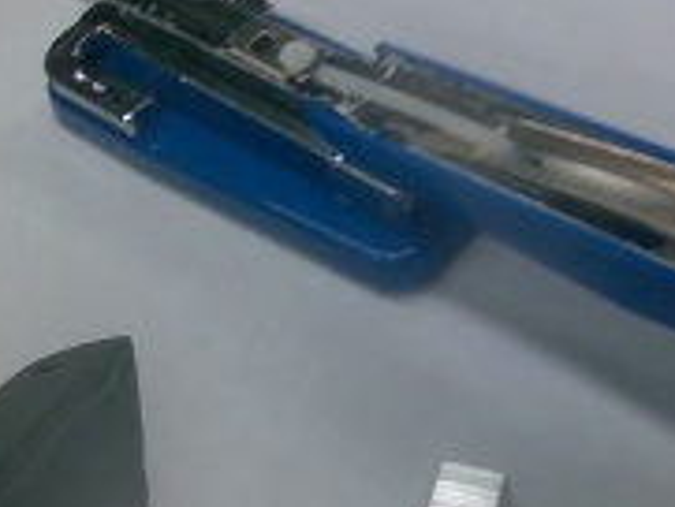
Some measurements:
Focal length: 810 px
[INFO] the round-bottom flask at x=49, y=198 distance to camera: can't see any round-bottom flask
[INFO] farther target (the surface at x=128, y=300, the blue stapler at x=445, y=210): the surface at x=128, y=300
